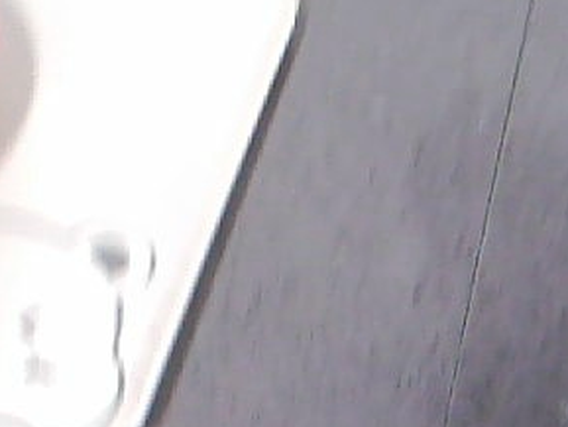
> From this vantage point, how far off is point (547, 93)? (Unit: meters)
0.430 m.
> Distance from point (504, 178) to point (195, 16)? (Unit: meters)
0.155 m.
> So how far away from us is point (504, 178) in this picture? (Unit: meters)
0.397 m.
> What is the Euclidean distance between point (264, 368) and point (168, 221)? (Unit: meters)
0.073 m.
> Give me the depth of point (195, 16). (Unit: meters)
0.441 m.
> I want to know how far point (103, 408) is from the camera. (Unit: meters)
0.316 m.
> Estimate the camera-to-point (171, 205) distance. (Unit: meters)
0.373 m.
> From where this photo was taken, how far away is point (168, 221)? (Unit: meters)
0.368 m.
